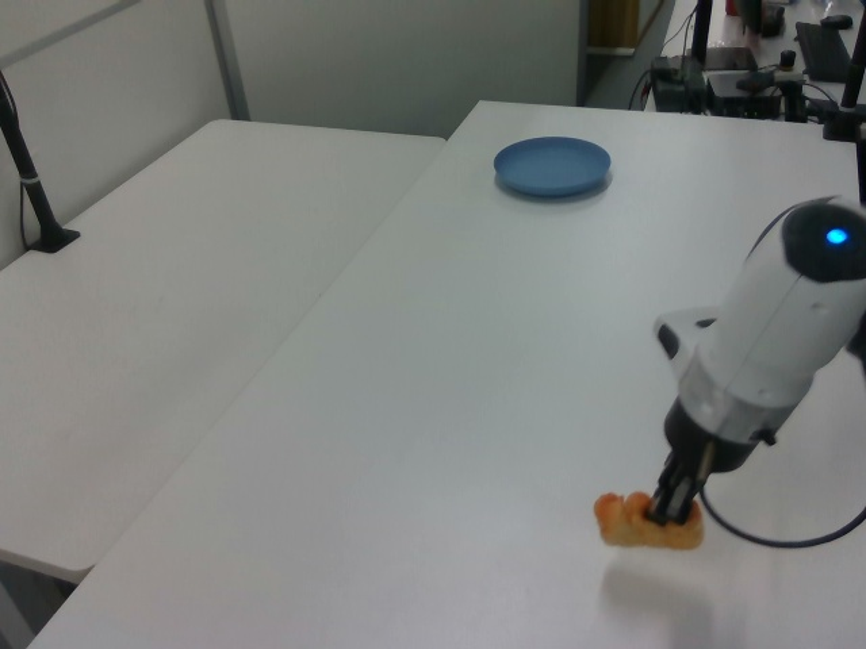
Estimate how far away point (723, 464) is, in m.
0.680
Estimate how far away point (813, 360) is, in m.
0.574
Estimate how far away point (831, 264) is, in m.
0.536
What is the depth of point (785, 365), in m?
0.579
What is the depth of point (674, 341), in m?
0.682
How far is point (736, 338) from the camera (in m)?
0.592
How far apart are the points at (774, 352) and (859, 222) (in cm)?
10.3
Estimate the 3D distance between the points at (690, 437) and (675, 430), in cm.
1.7
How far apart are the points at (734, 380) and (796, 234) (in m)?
0.120
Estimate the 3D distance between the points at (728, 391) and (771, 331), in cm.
6.9
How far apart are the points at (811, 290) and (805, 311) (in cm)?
1.6
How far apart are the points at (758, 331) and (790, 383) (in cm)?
5.6
